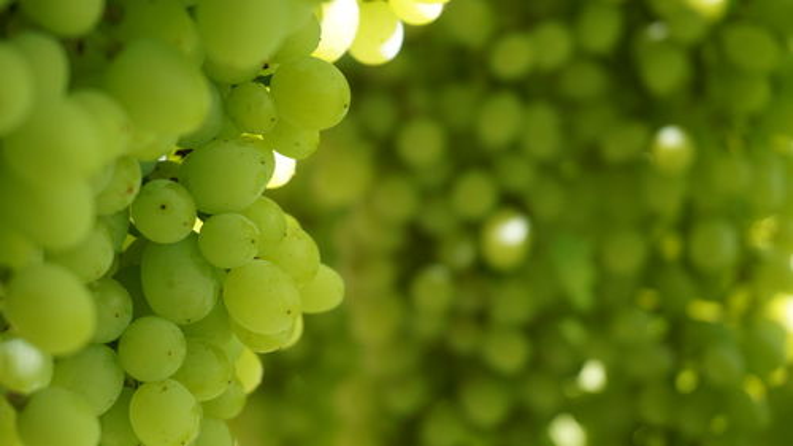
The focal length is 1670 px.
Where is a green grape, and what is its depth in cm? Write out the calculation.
Pixel: (157, 88)
Endpoints: (116, 56), (202, 121)
Span in pixels = √((202 − 116)² + (121 − 56)²) = 108 px
Physical span ≈ 1.7 cm
Depth = focal length × physical span / span in pixels = 1670 × 1.7 / 108 = 26.3 cm
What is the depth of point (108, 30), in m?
0.275
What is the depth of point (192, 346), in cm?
30.0
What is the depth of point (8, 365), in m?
0.260
